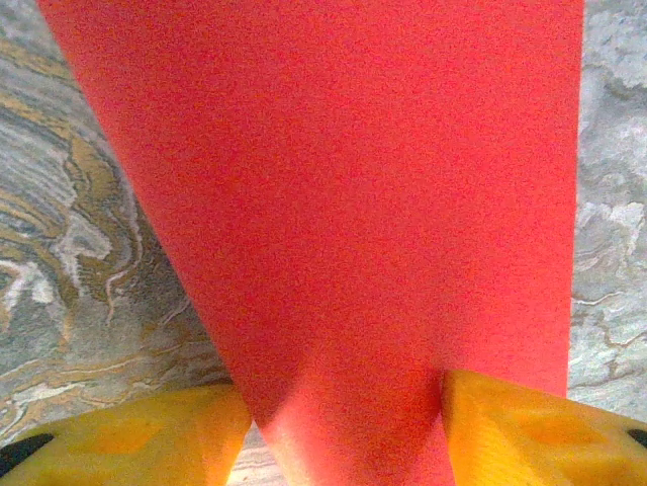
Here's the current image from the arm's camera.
is the camera less than 20 centimeters away from the surface at (457, 140) Answer: Yes
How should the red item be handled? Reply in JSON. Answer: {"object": "red sheet-like item", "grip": "gentle", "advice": "Avoid squeezing hard, as it may crease or bend."}
Find the depth of the paper located at (344, 182). Answer: It's roughly 7.4 centimeters from the lens.
What distance separates the surface at (23, 300) from the camera? Answer: Close to 6.7 centimeters.
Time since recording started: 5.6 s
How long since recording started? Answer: 5.6 seconds
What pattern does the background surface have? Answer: It has swirling, marble-like veins in grey, white and brown.
Please give distance of the surface at (531, 84) from the paper located at (344, 182). Answer: It comes to 4.4 centimeters.
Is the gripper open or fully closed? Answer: Partly open
